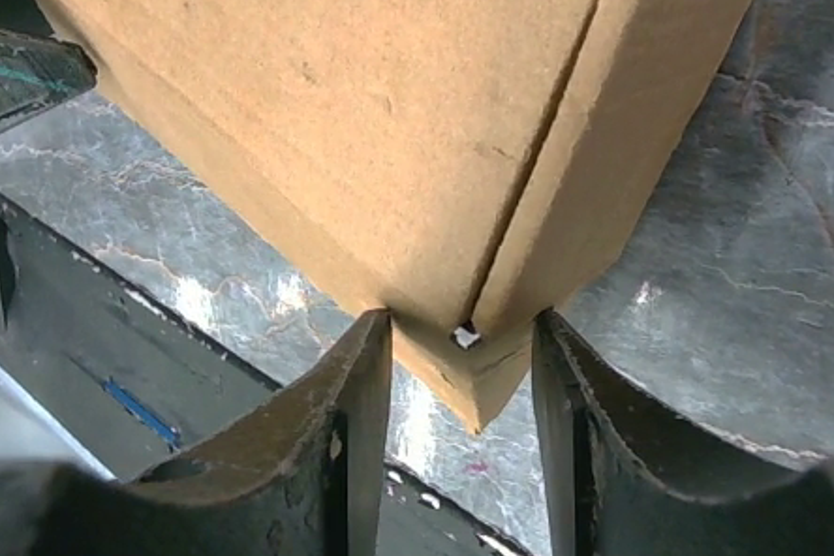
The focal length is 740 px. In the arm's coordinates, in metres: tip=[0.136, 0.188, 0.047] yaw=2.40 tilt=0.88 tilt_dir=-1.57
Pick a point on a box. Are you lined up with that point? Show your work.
Box: at (425, 23)
Where the gripper would land if it went straight down: (458, 329)
Error right in the picture ≈ 0.008 m (measured in the arm's xy plane; from this camera angle, the point appears left of the landing spot)
Error up in the picture ≈ 0.059 m
Picture right, in the arm's axes = (cos(yaw), sin(yaw)) = (cos(2.40), sin(2.40)) = (-0.737, 0.675)
Picture up, in the arm's axes = (-sin(yaw), cos(yaw)) = (-0.675, -0.737)
Move = error right × picture right + error up × picture up = 0.008 × (-0.737, 0.675) + 0.059 × (-0.675, -0.737) = (-0.046, -0.038) m
Target = tip + move = (0.136, 0.188) + (-0.046, -0.038) = (0.090, 0.150) m
Length of the move = √((-0.046)² + (-0.038)²) = 0.060 m
Lined up (within 0.02 m)? 0.060 ≥ 0.02, so no
